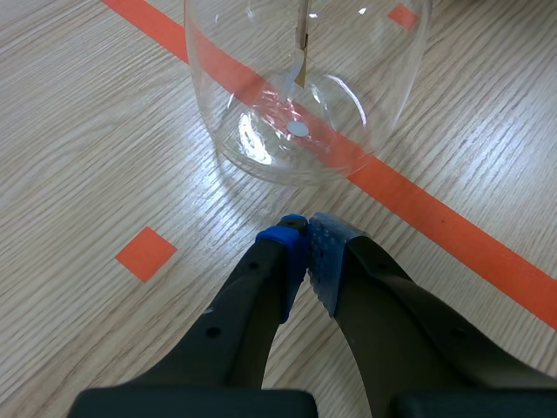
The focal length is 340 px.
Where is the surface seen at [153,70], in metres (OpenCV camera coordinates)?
(-0.075, -0.086, 0.200)

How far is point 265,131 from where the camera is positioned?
179 millimetres

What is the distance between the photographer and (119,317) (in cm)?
14.3

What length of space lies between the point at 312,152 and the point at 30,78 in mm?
171

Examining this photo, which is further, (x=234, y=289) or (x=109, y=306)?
(x=109, y=306)

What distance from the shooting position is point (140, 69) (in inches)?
7.89

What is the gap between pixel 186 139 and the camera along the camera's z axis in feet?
0.59

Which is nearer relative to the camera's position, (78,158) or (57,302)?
(57,302)

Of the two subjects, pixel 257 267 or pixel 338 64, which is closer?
pixel 257 267

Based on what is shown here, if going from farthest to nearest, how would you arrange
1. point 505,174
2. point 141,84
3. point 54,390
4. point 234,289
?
point 141,84, point 505,174, point 54,390, point 234,289

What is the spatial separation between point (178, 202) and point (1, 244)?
83mm

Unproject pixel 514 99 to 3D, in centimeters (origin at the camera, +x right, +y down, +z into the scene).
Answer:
(13.0, -6.5, 18.9)

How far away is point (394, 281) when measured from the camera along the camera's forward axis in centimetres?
8.4

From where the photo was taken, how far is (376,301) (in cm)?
8.7

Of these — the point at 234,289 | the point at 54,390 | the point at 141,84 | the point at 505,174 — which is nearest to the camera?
the point at 234,289

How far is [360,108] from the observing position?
18.6 centimetres

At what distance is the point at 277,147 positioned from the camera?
0.18 m

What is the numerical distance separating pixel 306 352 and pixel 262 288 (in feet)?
0.21

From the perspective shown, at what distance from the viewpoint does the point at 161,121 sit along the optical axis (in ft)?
0.60

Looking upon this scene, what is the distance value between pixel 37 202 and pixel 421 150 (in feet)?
0.63

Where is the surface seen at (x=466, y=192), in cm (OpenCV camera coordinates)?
(9.0, -1.1, 16.5)

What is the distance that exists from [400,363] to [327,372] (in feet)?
0.20
